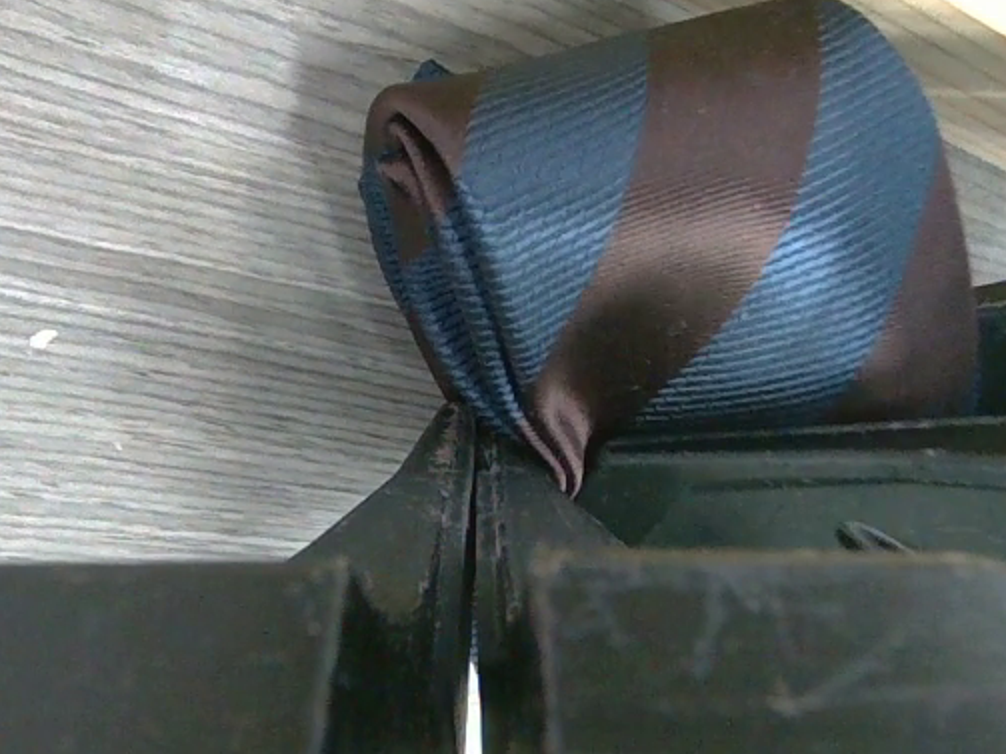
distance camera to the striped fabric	4 in.
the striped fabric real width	2 in.
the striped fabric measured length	3 in.
